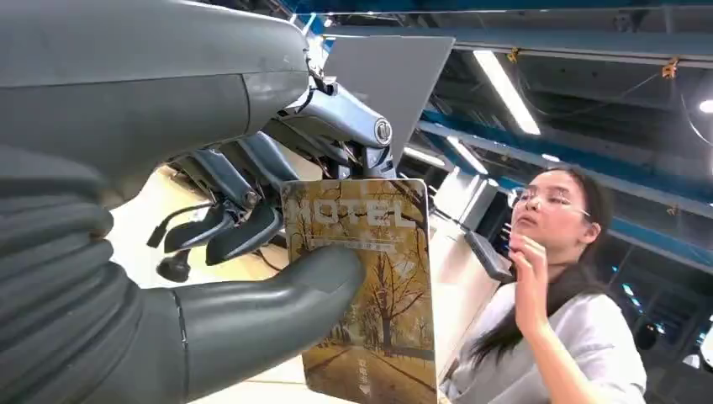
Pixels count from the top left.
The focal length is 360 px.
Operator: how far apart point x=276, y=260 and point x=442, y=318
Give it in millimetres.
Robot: 382 mm
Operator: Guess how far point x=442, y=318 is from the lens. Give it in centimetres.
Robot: 50.9 cm
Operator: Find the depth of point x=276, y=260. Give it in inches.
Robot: 29.5 in
